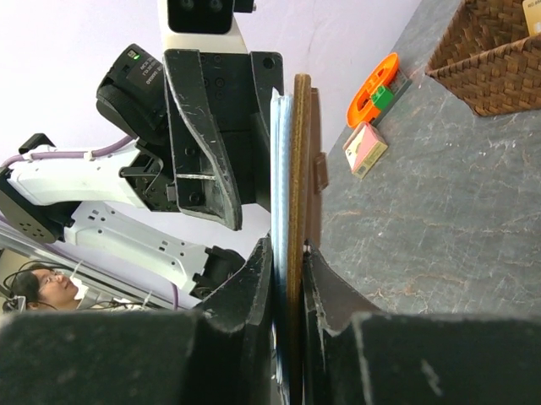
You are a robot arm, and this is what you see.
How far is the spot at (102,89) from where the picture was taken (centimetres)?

About 30.0 cm

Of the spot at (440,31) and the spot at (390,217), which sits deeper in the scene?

The spot at (440,31)

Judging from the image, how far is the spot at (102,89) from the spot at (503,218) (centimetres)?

About 34.1 cm

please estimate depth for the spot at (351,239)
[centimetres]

About 50.3 cm

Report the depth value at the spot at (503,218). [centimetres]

About 28.5 cm

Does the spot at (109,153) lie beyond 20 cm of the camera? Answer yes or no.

Yes

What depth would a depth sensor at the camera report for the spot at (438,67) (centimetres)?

About 36.7 cm

